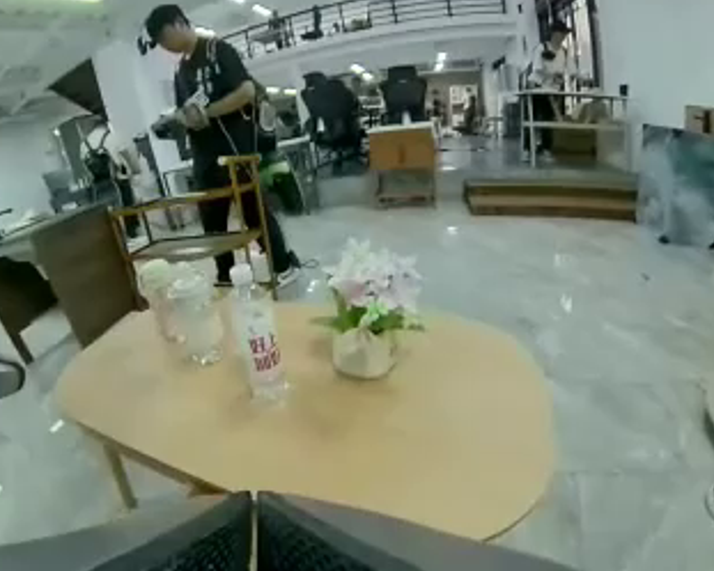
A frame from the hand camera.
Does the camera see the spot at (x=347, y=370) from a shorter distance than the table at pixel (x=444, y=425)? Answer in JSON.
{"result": false}

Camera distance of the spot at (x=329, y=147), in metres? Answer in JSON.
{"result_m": 4.057}

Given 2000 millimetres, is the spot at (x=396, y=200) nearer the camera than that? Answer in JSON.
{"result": false}

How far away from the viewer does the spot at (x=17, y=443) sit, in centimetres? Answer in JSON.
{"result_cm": 87.9}

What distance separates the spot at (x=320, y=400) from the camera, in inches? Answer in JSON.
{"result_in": 20.6}

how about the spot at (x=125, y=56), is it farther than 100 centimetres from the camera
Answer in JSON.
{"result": true}

